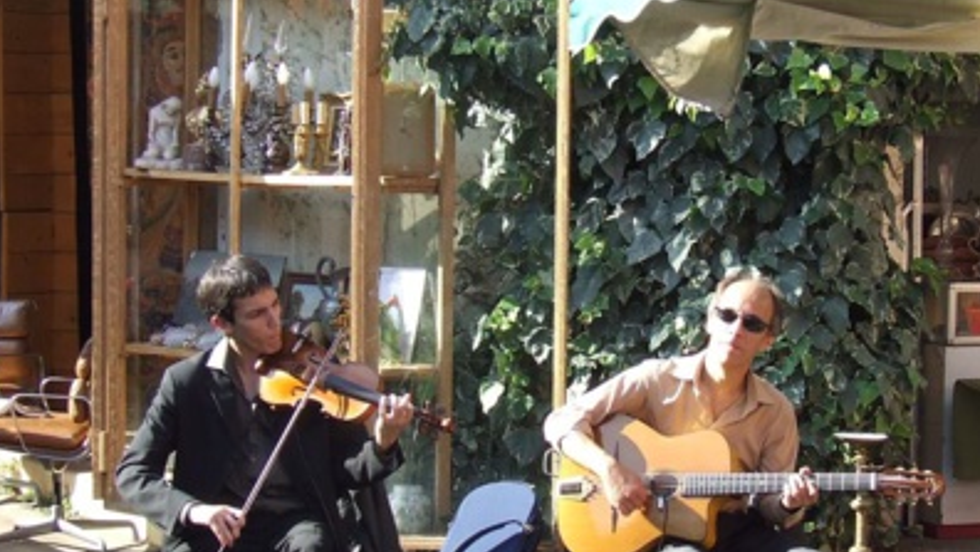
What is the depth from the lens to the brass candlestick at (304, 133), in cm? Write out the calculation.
Opposite edges: (307, 100), (303, 174)
Physical size across the view ≈ 26.8 cm
Size in the image = √((307 − 303)² + (174 − 100)²) = 74 px
Focal length ≈ 2110 px
Depth = focal length × physical size ÷ size in the image = 2110 × 26.8 ÷ 74 = 764.2 cm
